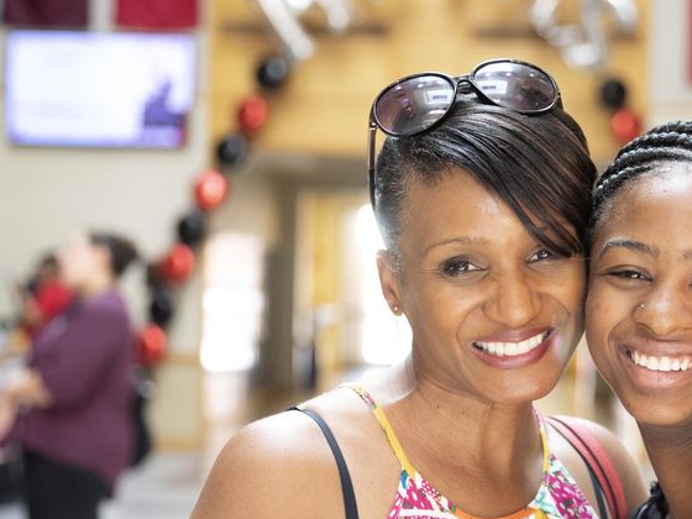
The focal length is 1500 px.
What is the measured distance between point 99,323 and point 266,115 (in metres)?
10.0

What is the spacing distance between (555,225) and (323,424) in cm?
33

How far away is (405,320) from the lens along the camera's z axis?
5.93 ft

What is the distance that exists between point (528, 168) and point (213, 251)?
14.8m

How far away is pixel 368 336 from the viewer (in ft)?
93.7

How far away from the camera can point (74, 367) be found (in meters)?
5.91

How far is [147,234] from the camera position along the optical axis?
1595 centimetres

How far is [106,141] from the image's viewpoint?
627 inches

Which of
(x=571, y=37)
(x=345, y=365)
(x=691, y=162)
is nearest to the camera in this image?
(x=691, y=162)

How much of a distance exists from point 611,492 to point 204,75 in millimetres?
14271

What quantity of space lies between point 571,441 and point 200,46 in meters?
14.3

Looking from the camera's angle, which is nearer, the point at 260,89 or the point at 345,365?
the point at 260,89

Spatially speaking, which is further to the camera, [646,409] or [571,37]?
[571,37]

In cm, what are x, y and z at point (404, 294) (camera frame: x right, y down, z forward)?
(7, 4, 172)

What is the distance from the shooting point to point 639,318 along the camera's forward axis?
1.58 m

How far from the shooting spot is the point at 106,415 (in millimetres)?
5967

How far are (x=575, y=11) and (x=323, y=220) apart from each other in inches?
405

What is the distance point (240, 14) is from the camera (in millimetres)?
15906

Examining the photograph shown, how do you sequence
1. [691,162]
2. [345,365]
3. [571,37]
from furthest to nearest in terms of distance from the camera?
[345,365] → [571,37] → [691,162]

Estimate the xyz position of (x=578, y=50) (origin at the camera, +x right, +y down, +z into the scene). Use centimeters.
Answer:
(238, -214, 1522)

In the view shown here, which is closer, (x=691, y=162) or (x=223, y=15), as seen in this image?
(x=691, y=162)

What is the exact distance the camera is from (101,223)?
52.3 feet

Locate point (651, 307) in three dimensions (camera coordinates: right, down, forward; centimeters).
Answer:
(32, 5, 157)
